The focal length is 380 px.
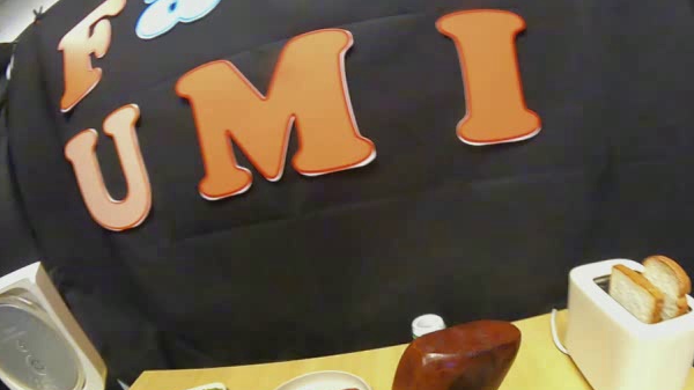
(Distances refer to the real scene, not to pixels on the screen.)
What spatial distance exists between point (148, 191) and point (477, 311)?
77.5 cm

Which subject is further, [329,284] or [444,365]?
[329,284]

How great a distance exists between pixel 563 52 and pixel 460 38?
202 mm

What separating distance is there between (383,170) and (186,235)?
17.60 inches

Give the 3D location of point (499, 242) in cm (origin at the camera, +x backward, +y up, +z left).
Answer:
(-66.7, -10.0, -29.2)

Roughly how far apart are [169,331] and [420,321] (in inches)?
28.70

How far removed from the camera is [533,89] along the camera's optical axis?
60.2 centimetres

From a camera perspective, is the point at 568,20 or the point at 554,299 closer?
the point at 568,20

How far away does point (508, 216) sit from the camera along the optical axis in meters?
0.655

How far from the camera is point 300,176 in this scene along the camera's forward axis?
0.694m

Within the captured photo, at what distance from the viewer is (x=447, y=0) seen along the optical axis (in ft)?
1.944

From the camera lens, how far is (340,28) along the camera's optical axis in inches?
24.68

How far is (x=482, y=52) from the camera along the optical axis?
23.69 inches

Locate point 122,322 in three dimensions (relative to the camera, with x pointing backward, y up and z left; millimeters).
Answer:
(-839, -353, 649)

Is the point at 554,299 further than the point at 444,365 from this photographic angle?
Yes

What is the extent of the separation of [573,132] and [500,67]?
7.76 inches

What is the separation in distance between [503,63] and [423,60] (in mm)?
145

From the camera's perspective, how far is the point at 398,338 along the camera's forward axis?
0.742 metres

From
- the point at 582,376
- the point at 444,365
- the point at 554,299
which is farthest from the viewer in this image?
the point at 554,299

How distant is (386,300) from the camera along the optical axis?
72.4cm

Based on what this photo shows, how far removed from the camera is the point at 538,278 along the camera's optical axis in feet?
2.198

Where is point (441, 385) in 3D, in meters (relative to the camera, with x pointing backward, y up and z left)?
(-0.073, -0.050, -0.020)

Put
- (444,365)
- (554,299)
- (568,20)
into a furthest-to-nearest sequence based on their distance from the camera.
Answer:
(554,299) → (568,20) → (444,365)
